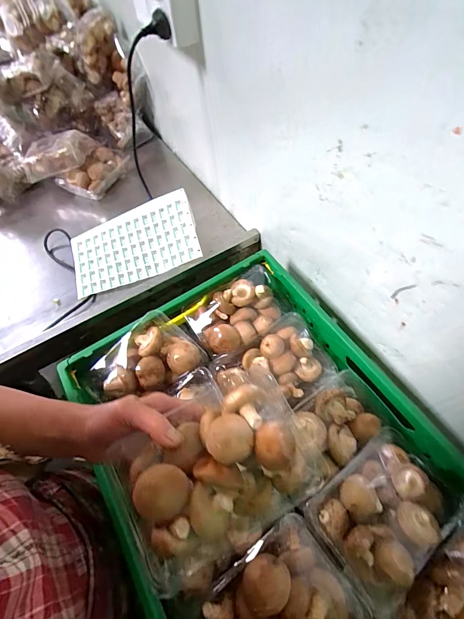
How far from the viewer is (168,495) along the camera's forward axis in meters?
0.25

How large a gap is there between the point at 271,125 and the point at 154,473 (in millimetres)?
937

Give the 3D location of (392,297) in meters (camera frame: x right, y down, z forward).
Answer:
(0.209, -0.016, 0.384)

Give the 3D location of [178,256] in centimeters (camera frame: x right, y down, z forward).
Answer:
(-10.5, -10.4, 58.6)

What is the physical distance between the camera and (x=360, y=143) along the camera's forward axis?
31.9cm

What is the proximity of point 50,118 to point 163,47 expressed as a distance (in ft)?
1.31

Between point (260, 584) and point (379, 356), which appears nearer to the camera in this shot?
point (260, 584)

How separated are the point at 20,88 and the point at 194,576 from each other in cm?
98.9

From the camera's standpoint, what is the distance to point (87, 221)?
794mm

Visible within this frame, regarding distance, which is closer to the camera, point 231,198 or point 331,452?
point 331,452

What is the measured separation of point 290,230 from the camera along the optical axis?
1.728ft

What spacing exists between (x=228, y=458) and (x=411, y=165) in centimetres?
31.9

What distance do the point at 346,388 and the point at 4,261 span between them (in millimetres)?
973

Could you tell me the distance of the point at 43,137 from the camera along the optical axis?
736 millimetres

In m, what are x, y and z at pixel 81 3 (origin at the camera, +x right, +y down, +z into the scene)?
(-0.318, -0.647, 0.637)

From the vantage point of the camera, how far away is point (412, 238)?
317mm

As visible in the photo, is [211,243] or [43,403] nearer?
[43,403]

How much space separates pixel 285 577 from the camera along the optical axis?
318mm

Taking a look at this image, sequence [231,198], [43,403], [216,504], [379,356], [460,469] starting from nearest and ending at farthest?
1. [216,504]
2. [43,403]
3. [460,469]
4. [379,356]
5. [231,198]

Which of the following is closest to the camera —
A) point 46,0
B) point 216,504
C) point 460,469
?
point 216,504

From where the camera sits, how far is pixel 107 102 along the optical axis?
30.45 inches

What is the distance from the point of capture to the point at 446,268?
0.30 meters

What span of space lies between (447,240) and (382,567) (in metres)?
0.35
